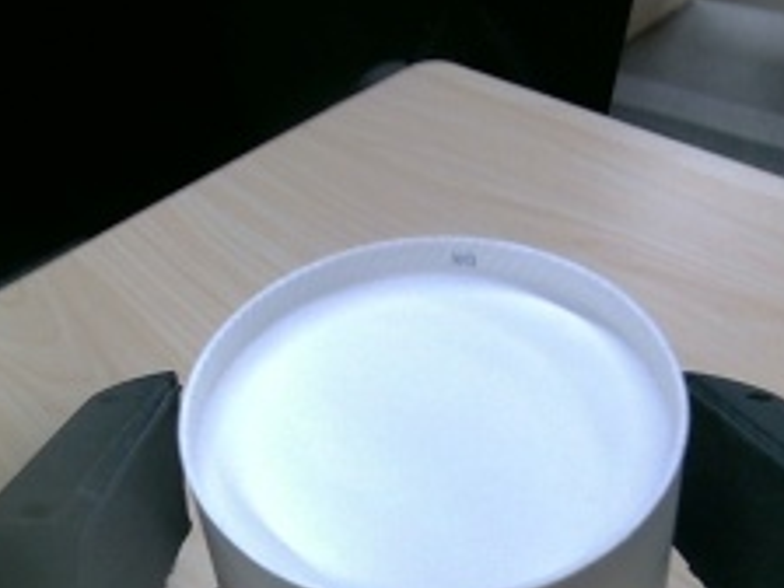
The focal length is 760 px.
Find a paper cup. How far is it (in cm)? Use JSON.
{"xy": [435, 411], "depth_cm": 7.8}
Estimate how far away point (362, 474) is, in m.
0.07
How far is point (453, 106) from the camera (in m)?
0.52
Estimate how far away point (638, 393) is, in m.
0.08
